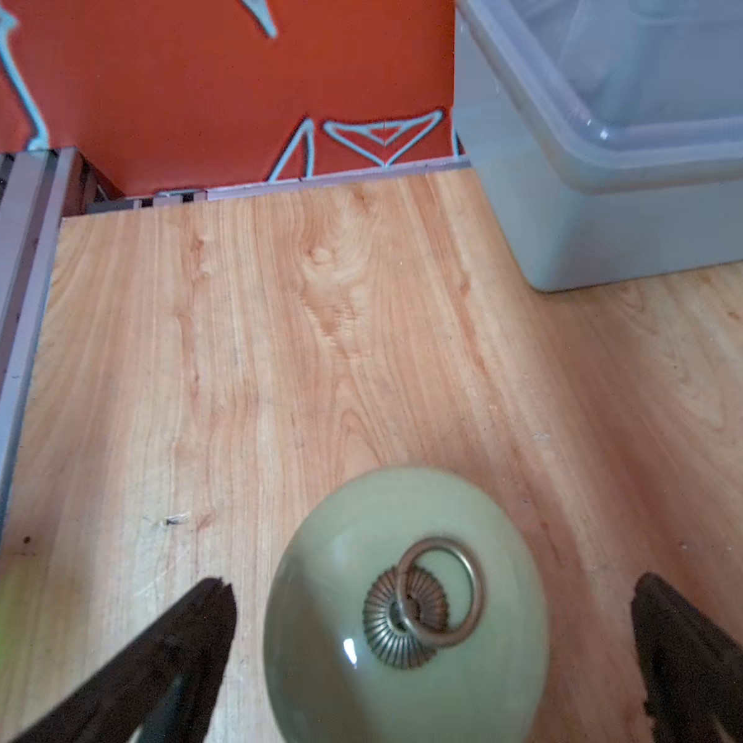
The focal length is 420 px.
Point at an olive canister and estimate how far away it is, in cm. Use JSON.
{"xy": [322, 579], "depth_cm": 10.9}
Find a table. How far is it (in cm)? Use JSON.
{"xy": [361, 322], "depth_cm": 26.5}
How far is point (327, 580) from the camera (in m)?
0.109
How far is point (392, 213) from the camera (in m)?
0.314
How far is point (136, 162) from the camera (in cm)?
34.6
